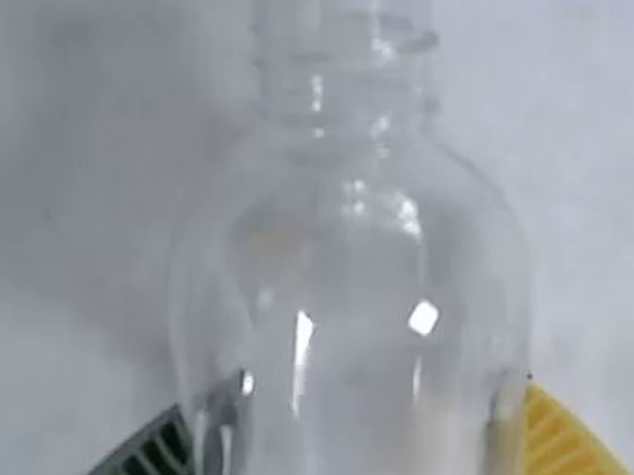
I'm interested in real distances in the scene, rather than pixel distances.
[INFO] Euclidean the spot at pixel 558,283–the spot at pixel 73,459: 3.2 in.
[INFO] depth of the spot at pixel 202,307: 5.5 in.
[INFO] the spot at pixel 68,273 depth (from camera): 5.1 in.
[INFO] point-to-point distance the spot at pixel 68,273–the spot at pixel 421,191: 2.3 in.
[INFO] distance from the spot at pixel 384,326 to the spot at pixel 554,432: 1.2 in.
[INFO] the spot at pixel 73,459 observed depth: 5.3 in.
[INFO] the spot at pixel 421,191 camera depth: 5.5 in.
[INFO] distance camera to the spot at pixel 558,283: 5.3 in.
